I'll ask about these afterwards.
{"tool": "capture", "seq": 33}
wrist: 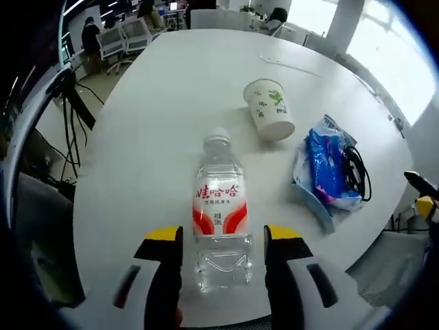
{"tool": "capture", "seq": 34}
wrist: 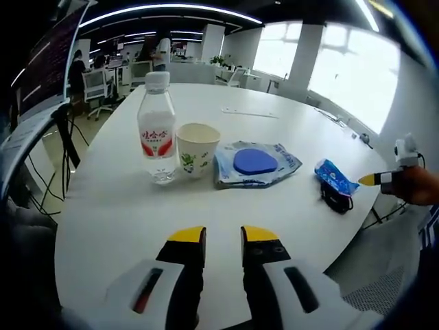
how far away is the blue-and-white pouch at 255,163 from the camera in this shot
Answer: approx. 30.8 cm
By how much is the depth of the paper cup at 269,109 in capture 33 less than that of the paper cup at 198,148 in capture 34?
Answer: 3.9 cm
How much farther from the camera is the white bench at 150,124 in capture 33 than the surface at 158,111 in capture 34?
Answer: 5.1 cm
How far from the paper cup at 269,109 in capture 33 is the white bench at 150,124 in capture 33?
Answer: approx. 18.2 cm
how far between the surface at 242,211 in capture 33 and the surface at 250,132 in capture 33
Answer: approx. 14.0 cm
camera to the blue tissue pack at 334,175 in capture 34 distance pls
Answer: approx. 30.5 cm
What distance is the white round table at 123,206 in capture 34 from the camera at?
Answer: approx. 18.3 cm
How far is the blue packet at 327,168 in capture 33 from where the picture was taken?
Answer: approx. 18.1 cm
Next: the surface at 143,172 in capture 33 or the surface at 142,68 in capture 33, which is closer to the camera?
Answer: the surface at 143,172 in capture 33
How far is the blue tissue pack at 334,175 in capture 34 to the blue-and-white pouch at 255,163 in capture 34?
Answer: approx. 23.2 cm
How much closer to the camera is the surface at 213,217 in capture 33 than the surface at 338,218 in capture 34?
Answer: 12.5 cm
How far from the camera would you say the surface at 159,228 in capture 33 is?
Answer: approx. 14.4 cm
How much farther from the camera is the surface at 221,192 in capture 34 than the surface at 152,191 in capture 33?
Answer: 8.5 cm
